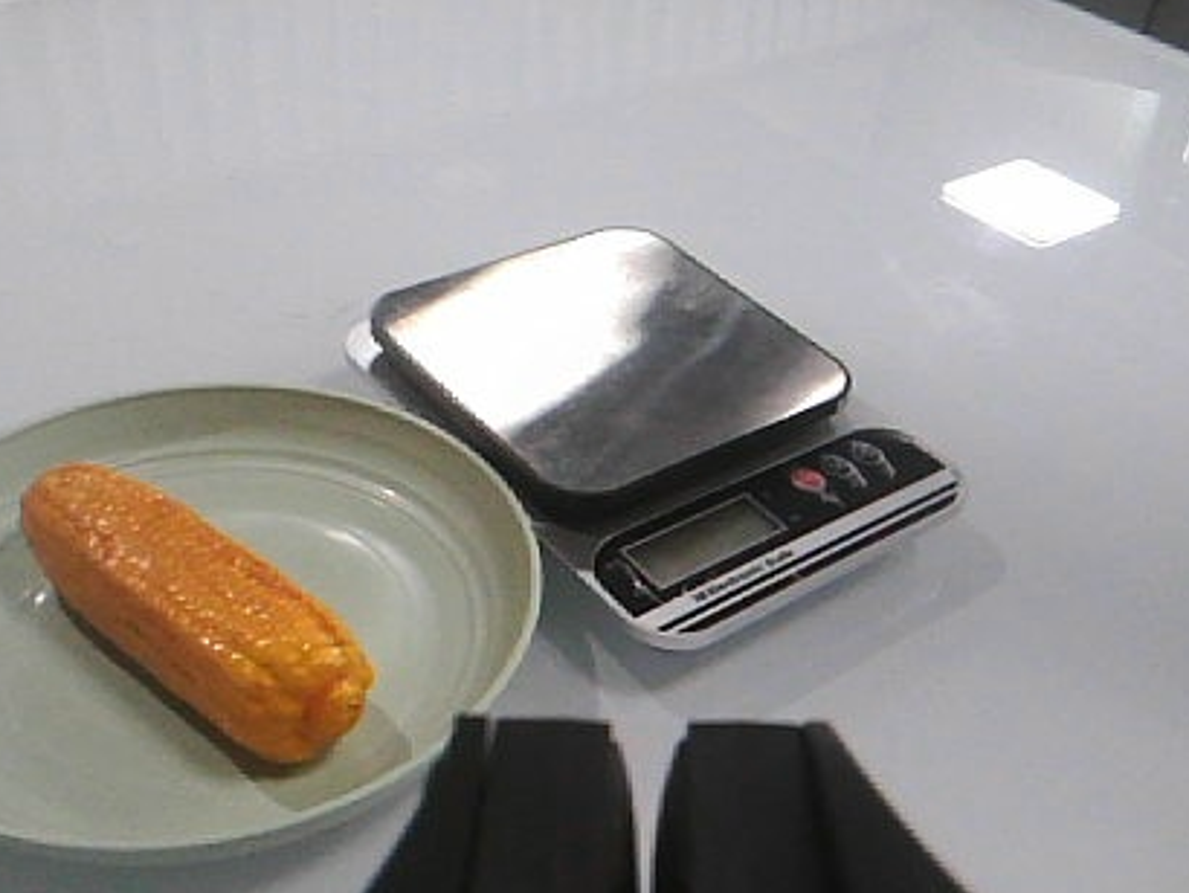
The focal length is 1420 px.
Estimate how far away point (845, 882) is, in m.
0.088
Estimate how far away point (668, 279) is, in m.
0.559
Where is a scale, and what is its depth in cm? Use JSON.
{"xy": [671, 433], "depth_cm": 47.8}
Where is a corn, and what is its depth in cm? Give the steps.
Position in the image: (181, 595)
Opposite edges: (143, 668), (239, 544)
Size in the image = √((239 - 143)² + (668 - 544)²) = 157 px
Real size ≈ 4.2 cm
Distance = focal length · real size / size in the image = 1420 · 4.2 / 157 = 38.0 cm
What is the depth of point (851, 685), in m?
0.448
